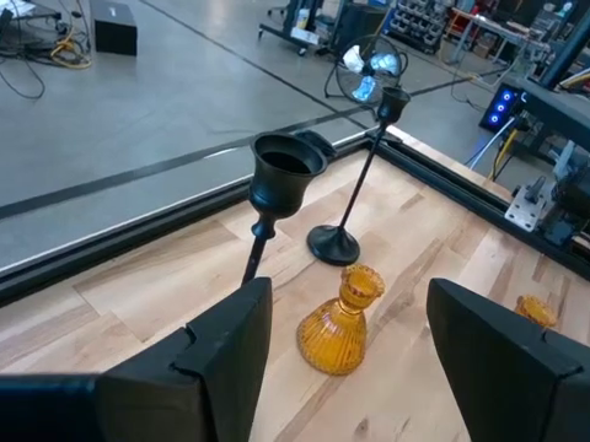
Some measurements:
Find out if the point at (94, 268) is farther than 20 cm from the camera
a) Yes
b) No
a
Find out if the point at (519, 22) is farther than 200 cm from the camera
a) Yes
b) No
a
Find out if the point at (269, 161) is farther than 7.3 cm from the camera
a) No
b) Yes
b
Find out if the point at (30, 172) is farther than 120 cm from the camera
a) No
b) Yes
b
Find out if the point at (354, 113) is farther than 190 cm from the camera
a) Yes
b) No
a
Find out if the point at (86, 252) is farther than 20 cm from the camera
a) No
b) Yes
b
